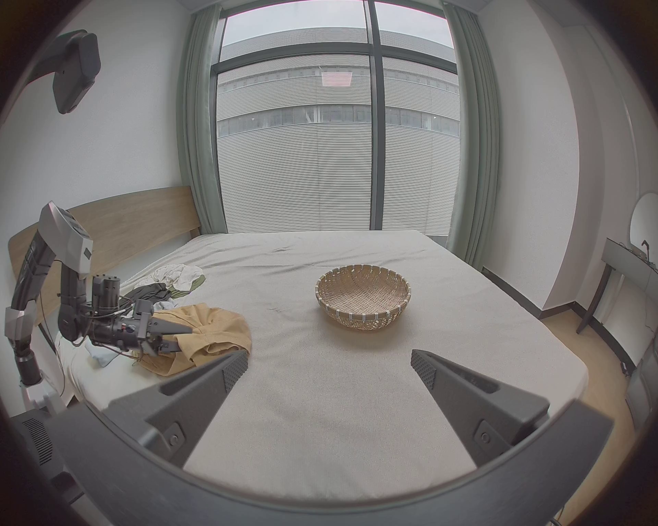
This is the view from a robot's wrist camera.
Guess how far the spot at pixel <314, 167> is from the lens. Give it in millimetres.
Approximately 1348 millimetres.
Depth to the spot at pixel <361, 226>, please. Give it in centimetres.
Approximately 153.4 centimetres.
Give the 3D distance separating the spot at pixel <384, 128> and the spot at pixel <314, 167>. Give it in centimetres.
Approximately 63.5 centimetres.
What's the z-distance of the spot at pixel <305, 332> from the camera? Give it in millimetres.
Approximately 442 millimetres.
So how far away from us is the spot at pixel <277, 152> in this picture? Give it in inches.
Approximately 50.8 inches.
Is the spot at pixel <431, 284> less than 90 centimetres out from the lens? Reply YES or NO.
YES.
